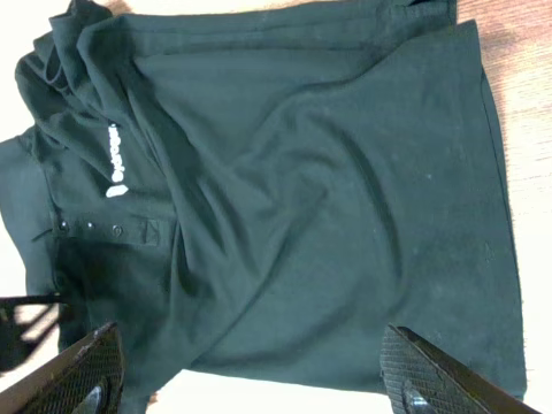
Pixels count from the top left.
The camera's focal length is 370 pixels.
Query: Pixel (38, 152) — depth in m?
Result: The depth is 0.407 meters.
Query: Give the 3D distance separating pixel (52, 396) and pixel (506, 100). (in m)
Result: They're about 0.335 meters apart.
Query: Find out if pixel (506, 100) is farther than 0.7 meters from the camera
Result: no
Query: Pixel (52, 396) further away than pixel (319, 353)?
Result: no
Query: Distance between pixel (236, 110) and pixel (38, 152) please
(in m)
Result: About 0.238 meters apart.
